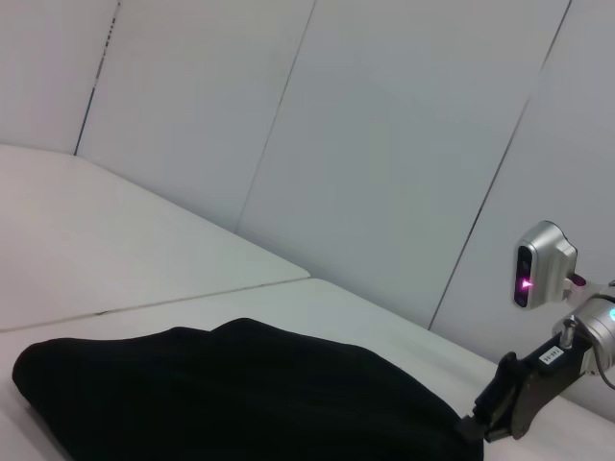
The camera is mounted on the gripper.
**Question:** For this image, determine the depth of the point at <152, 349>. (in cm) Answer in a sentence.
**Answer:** From where the picture was taken, the point at <152, 349> is about 47.3cm away.

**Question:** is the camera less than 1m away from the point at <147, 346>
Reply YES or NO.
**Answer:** YES

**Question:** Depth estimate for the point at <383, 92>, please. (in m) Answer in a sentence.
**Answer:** The z-distance from the camera to the point at <383, 92> is 0.927m.

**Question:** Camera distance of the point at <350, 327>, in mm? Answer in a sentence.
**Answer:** The depth of the point at <350, 327> is 754mm.

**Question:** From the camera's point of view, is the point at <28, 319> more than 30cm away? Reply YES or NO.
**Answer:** YES

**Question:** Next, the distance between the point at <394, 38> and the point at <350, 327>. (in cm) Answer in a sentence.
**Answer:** The distance of the point at <394, 38> from the point at <350, 327> is about 46.6cm.

